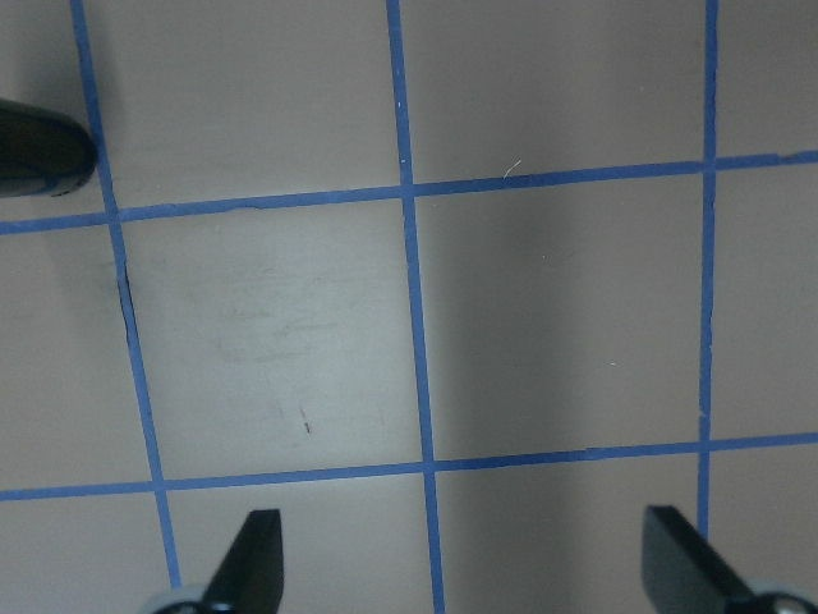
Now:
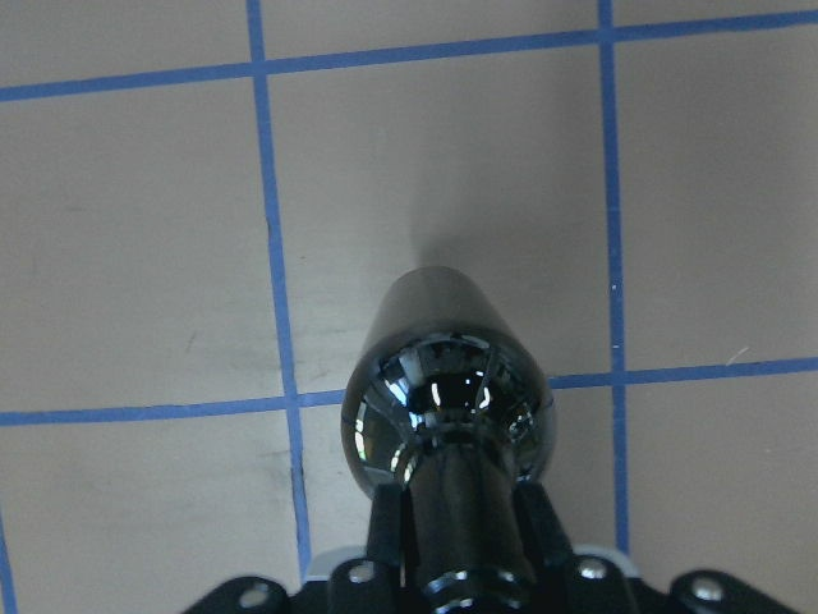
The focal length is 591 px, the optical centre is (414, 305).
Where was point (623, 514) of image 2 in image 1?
[416, 317]
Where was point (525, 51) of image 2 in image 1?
out of view
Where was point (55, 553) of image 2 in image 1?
out of view
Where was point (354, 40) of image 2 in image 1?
out of view
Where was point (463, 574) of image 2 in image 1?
moved
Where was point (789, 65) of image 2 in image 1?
out of view
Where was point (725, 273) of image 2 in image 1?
[498, 90]
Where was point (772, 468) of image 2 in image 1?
[546, 273]
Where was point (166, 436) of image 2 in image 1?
[2, 251]
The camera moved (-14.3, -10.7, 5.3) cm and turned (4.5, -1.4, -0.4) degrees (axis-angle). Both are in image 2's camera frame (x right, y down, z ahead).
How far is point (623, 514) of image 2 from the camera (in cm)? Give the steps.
Same point in image 1: (416, 317)
Lens distortion: small
Corrected for the turn = (416, 317) rotated by (-4.5, 1.4, 0.4) degrees = (430, 364)
Parallax in x = 430 − 623 = -193 px
Pixels from centre = 430 − 414 = 16 px
Depth = (focal length × move right − pixels from centre × move ahead) / parallax = (591 × (-14.3) − 16 × 5.3) / (-193) = (-8451.3 − 84.8) / (-193) = -8536.1 / (-193) = 44.2 cm
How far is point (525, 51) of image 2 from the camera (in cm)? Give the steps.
Same point in image 1: out of view, so can't triangulate
Depth by eye ≈ 40.6 cm
